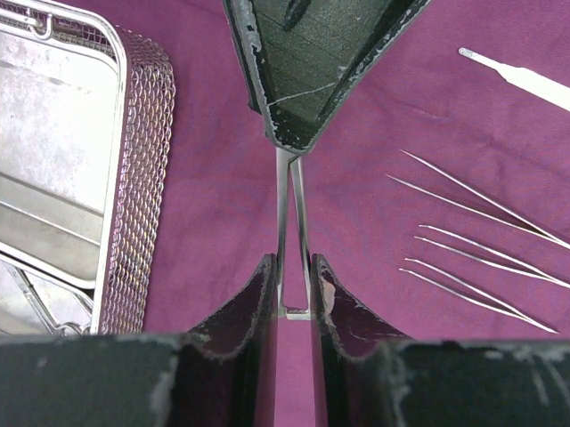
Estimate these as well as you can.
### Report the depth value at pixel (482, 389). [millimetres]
About 30 millimeters.

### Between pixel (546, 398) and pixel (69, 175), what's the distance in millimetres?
About 343 millimeters.

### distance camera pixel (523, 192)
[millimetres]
About 214 millimeters.

